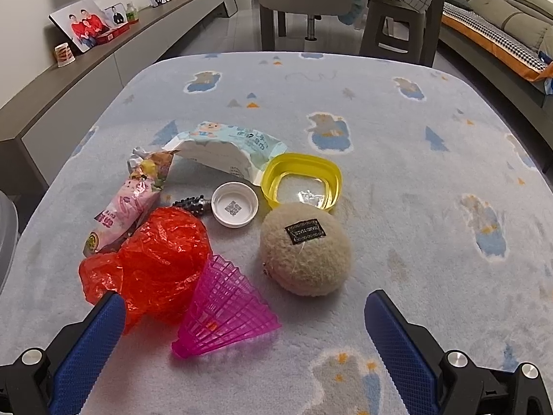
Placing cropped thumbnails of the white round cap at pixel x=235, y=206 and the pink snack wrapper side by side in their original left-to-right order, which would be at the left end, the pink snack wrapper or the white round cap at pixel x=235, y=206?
The pink snack wrapper.

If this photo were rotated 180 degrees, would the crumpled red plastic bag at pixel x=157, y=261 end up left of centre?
No.

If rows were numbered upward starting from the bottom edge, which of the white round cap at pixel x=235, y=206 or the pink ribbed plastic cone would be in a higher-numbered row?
The white round cap.

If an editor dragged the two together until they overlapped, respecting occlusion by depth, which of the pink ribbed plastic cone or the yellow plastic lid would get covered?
The yellow plastic lid.

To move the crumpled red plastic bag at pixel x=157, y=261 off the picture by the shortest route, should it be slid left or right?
Left.

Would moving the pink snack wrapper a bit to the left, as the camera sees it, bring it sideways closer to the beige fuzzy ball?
No.

